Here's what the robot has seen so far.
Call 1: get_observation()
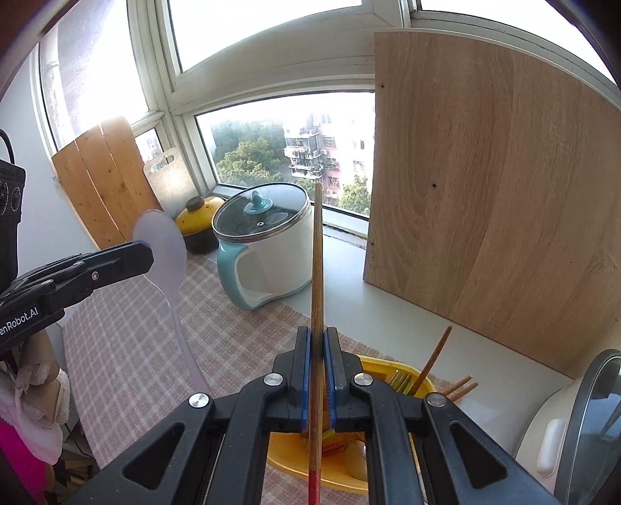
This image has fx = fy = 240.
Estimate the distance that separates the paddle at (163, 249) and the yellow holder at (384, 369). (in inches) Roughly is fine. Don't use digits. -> eight inches
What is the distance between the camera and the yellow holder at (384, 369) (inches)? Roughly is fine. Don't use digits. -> eight inches
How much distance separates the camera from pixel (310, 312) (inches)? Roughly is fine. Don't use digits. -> sixteen inches
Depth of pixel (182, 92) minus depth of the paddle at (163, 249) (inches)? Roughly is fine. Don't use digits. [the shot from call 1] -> fourteen inches
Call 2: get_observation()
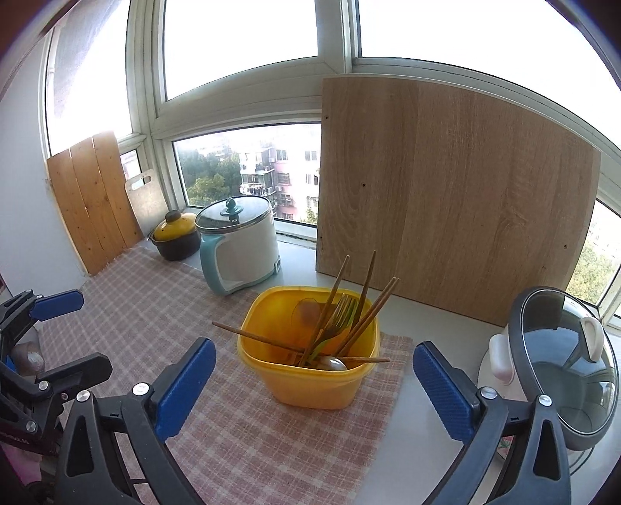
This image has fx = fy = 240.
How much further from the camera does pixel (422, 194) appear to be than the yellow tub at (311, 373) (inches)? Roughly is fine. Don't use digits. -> six inches
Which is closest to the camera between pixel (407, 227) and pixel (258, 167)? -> pixel (407, 227)
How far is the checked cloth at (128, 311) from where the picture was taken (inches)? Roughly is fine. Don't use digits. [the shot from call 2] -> eighteen inches
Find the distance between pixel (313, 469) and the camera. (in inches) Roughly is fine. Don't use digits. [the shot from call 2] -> nine inches
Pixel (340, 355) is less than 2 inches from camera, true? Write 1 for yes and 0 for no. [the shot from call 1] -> 0
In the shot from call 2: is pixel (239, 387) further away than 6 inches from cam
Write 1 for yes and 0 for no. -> 1
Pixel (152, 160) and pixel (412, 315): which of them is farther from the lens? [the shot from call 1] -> pixel (152, 160)
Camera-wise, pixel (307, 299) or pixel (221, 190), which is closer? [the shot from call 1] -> pixel (307, 299)
